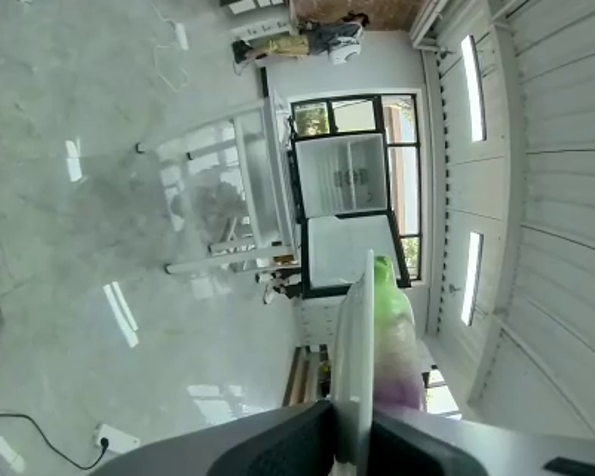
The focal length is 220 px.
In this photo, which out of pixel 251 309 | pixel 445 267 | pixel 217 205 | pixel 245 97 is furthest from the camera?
pixel 445 267

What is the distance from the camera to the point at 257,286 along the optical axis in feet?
8.384

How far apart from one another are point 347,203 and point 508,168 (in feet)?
5.972

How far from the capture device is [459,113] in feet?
9.129

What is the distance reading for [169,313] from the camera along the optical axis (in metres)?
1.221

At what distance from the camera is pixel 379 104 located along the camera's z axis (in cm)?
374.3

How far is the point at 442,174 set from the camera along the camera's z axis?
3.468 m

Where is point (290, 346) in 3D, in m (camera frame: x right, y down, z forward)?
(-0.160, 1.735, 3.359)

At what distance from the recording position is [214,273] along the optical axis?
1.785 m

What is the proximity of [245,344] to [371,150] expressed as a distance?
6.360ft

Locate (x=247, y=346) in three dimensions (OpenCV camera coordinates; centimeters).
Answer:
(-52.5, 103.6, 203.2)

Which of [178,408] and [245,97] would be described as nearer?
[178,408]

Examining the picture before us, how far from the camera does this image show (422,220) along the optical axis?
3.977 m

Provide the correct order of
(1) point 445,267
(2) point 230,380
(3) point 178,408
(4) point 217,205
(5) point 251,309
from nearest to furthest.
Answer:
(3) point 178,408, (2) point 230,380, (4) point 217,205, (5) point 251,309, (1) point 445,267

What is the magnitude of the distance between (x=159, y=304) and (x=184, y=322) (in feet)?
0.760

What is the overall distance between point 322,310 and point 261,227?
3.259m

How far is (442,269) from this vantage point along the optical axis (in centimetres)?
378.2

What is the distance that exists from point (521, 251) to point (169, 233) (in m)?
3.173

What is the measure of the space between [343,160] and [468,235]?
276.6 centimetres

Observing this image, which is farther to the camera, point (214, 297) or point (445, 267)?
point (445, 267)

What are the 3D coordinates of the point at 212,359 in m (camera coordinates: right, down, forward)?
(-0.657, 0.864, 1.480)

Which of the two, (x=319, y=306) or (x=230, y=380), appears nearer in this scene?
(x=230, y=380)

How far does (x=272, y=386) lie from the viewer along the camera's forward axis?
2353mm
